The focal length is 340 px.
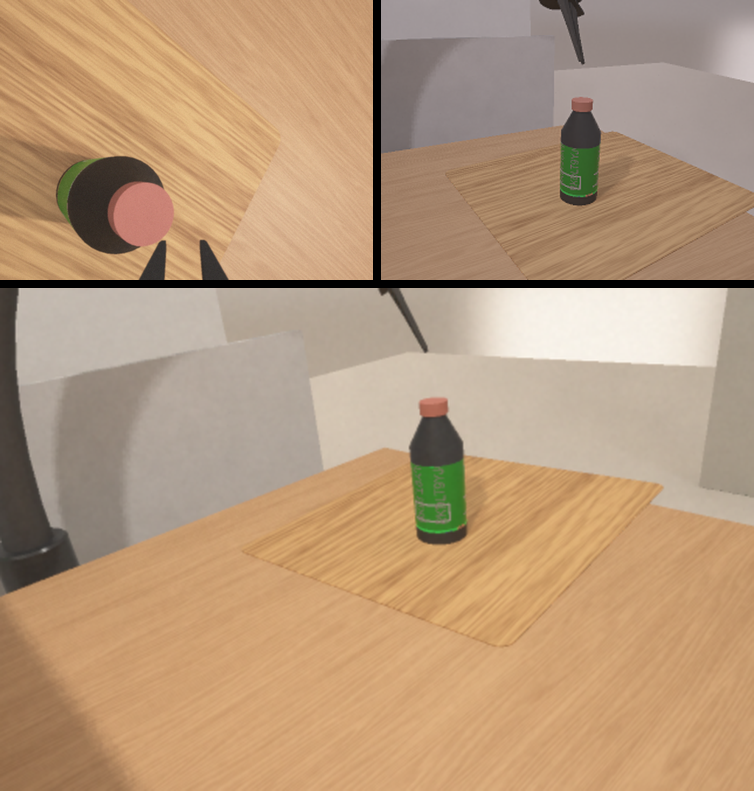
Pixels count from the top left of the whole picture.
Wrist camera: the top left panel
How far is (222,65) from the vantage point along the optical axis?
0.37 m

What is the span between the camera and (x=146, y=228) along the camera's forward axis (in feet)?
0.54

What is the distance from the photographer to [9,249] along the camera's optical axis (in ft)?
0.90

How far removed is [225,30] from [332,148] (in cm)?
20.0

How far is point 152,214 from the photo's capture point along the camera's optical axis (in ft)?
0.54

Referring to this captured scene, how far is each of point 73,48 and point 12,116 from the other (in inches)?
3.12

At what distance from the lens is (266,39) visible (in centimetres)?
39.9

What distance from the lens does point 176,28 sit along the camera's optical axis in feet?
1.15

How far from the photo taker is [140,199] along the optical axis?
0.16 m

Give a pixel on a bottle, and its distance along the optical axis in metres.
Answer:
(122,207), 0.159 metres

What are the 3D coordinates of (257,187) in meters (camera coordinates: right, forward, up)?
(0.078, 0.378, -0.052)

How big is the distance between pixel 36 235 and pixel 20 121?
9.6cm

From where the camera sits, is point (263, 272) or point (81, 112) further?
point (263, 272)

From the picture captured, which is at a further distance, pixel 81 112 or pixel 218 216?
pixel 218 216

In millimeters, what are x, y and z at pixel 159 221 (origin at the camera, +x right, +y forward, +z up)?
(-13, 166, -39)

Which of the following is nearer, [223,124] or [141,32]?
[141,32]

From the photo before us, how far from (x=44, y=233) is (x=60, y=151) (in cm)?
6.8

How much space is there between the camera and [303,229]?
40.3cm
